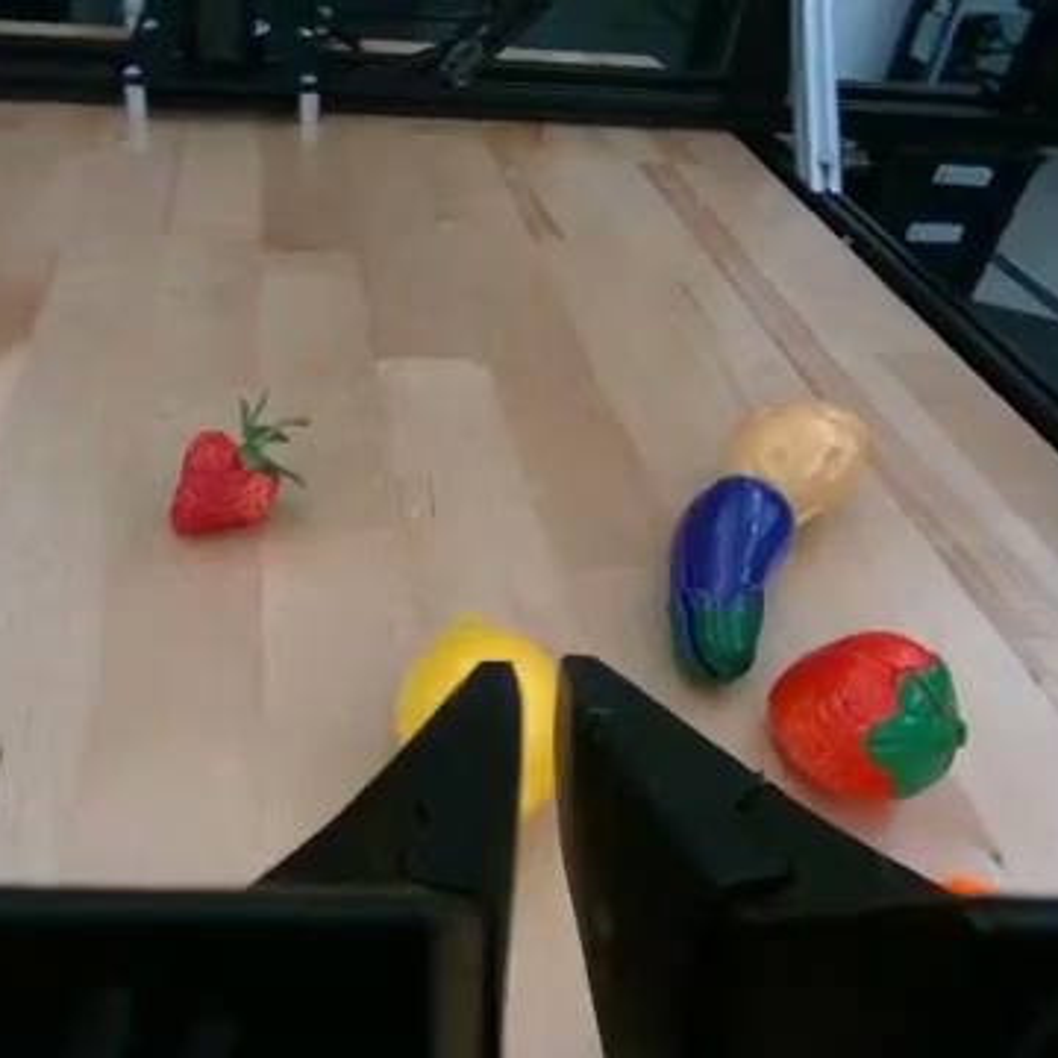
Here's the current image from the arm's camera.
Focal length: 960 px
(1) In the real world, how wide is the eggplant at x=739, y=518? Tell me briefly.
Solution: Looks like 2.7 cm.
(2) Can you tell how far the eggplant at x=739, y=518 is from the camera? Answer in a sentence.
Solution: I'd estimate 29.0 cm.
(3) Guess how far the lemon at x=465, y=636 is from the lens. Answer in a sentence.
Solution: The camera is 23.8 cm from the lemon at x=465, y=636.
